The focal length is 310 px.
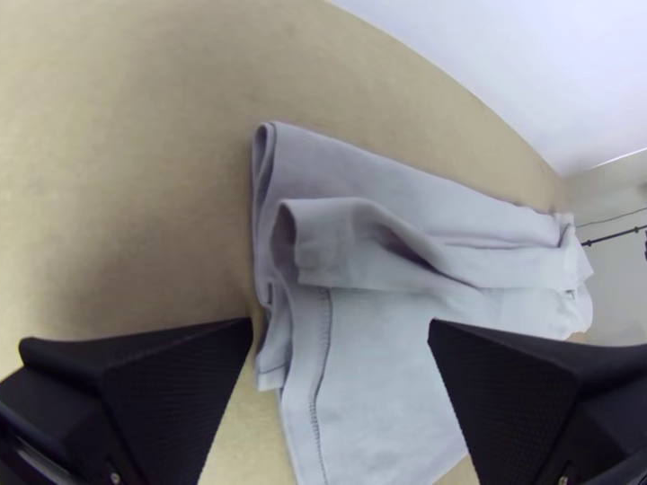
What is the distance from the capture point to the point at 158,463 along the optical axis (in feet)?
0.16

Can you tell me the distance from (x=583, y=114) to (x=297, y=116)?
2.117 ft

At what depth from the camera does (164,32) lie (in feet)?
0.35

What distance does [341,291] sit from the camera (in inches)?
4.80

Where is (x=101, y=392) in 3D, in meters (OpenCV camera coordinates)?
(-0.037, 0.024, 0.037)

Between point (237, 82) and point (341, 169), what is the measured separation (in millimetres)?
65

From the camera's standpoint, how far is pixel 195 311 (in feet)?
0.33

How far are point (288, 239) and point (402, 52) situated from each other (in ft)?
0.73

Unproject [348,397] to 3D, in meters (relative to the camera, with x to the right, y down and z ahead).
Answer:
(0.010, 0.065, 0.118)

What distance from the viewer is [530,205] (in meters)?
0.37

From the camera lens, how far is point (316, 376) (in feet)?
0.36

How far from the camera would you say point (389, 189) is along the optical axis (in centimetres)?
15.6

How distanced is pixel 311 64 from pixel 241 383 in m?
0.17

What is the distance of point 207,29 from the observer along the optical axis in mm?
122

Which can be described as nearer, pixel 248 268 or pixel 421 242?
pixel 248 268

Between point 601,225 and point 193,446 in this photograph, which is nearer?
point 193,446

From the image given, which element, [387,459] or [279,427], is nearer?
[279,427]
